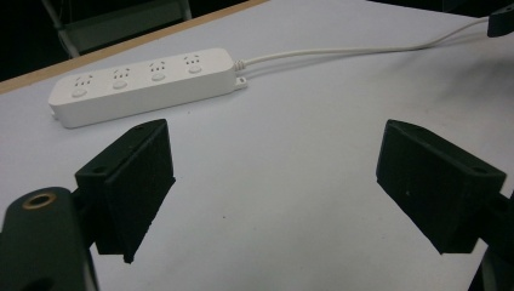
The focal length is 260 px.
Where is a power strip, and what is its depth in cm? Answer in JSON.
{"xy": [142, 85], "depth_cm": 28.9}
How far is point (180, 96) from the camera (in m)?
0.304
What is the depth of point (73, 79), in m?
0.306
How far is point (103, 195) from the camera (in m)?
0.067
